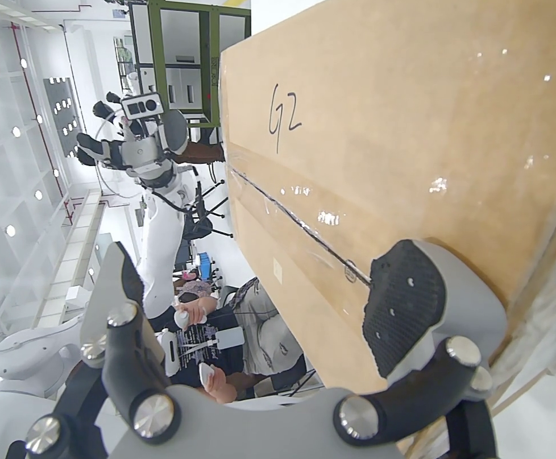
From the lens, point (x=405, y=305) is about 3.1 inches away.
Relative to the camera, point (x=477, y=441) sits at a depth of 2.4 inches.
Point (x=241, y=25) appears at a camera distance of 62.7 inches.
